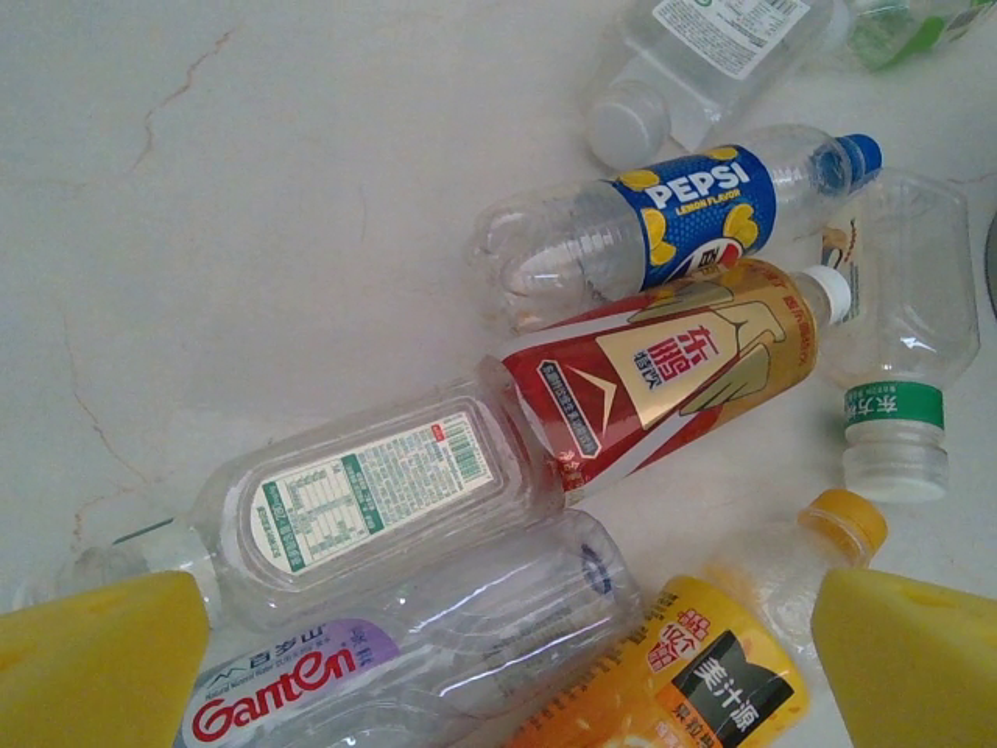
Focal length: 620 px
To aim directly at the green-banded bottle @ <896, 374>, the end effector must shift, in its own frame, down.
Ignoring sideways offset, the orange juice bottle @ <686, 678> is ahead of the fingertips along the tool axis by 7.0 cm.
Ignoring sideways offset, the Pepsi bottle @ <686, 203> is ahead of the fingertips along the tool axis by 19.9 cm.
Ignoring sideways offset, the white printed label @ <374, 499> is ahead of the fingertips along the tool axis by 9.1 cm.
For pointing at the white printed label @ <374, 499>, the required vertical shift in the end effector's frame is down.
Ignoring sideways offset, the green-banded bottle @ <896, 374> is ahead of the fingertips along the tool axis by 18.4 cm.
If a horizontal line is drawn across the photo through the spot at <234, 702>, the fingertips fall above it.
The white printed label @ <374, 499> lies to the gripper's left.
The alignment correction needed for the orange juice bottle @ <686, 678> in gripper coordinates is 6.0 cm right and 10.7 cm down.
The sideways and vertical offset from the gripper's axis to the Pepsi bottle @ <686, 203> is 7.7 cm right and 2.4 cm up.
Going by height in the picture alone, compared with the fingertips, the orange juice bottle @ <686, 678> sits lower.
